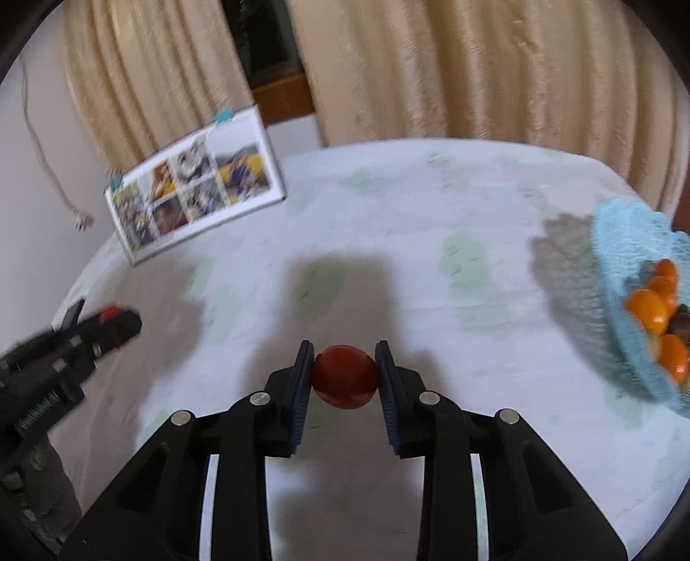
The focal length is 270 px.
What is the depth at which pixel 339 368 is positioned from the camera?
106 mm

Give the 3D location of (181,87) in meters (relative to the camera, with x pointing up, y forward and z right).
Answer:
(0.460, 0.409, -0.378)

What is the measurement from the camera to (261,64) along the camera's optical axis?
23.13 inches

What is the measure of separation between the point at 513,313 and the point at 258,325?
0.631 ft

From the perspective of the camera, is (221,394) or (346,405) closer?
(346,405)

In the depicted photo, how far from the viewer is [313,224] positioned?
0.284 meters

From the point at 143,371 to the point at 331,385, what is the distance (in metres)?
0.206

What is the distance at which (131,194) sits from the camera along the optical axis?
0.982 ft

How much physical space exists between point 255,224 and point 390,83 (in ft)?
1.372

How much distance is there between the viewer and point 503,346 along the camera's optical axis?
14.4 cm

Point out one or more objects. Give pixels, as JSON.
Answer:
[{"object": "light blue lace basket", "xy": [621, 225]}]

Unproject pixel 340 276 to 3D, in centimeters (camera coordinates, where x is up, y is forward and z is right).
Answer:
(0.6, 22.0, -0.1)

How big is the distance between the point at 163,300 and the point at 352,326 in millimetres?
228

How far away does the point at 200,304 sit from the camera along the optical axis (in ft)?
0.775

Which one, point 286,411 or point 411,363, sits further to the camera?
point 411,363

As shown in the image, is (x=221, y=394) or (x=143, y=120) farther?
(x=143, y=120)

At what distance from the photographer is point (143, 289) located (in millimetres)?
288

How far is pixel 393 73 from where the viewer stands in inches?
16.01
